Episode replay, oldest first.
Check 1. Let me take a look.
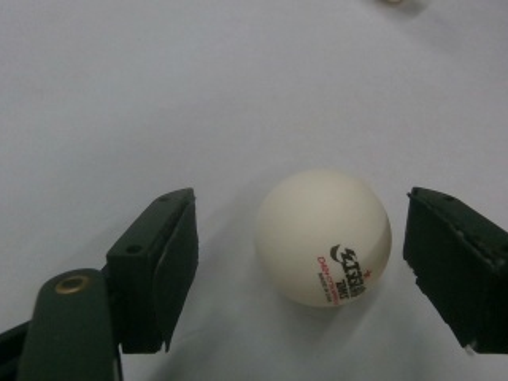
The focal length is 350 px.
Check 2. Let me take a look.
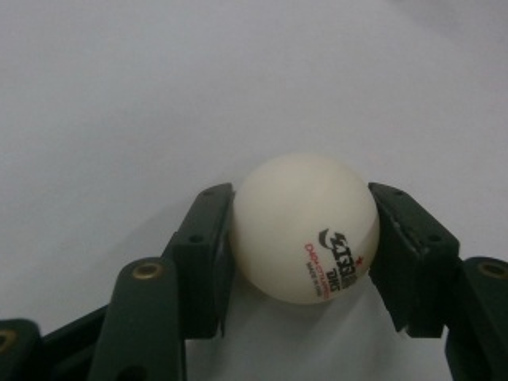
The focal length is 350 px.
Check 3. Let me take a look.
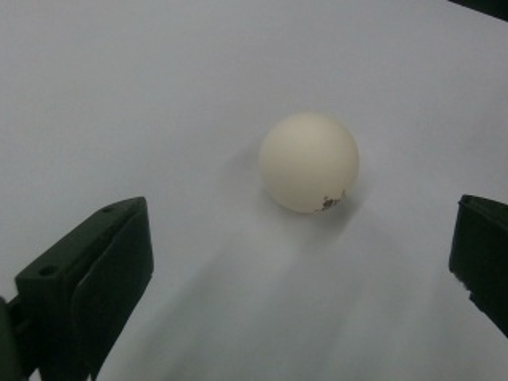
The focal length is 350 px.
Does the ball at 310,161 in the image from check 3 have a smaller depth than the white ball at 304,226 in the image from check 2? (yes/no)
no
